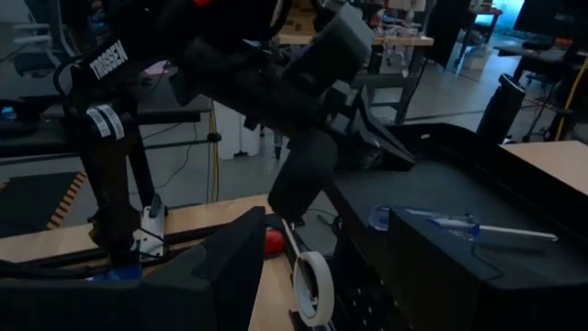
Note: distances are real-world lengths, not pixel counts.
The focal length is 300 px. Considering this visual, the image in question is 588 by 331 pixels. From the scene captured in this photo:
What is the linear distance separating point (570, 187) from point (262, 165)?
7.393ft

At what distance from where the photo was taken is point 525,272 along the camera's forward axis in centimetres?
6.0

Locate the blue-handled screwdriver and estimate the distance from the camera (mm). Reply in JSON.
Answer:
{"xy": [459, 226], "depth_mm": 273}

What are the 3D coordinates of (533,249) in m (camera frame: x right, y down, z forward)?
(0.219, 0.077, 0.272)

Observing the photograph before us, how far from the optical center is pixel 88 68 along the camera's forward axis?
0.353 m

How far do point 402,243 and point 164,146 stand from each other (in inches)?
105.79

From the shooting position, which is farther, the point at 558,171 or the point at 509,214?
the point at 558,171

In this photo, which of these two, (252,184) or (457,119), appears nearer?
(252,184)

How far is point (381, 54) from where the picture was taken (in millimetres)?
2465

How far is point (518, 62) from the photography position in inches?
92.84

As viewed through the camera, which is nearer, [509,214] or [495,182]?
[509,214]

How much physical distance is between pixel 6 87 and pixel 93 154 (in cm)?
80.1

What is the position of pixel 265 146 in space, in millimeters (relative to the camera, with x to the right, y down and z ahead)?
(-286, -180, 2729)

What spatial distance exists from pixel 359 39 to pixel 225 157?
239.0 cm

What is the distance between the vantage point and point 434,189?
0.341 meters

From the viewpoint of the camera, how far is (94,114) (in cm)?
39.6

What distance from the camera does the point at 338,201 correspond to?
281 millimetres

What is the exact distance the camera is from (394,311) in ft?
1.226
